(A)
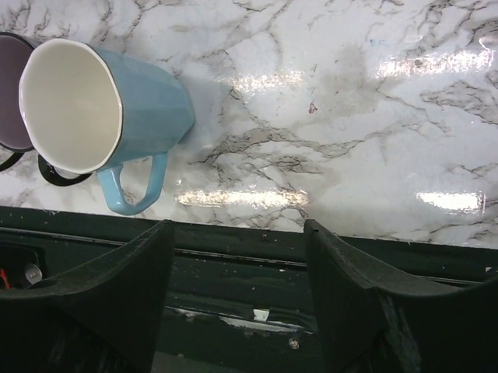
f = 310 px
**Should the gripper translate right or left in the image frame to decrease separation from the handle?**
left

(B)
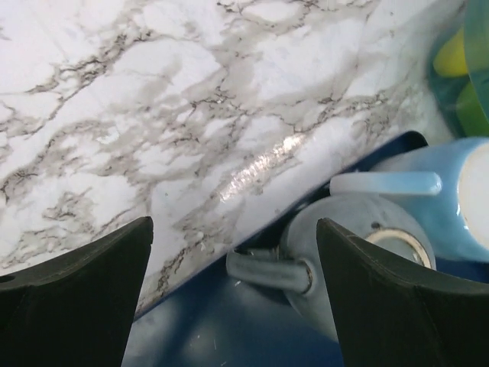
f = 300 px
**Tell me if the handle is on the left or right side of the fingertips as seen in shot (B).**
right

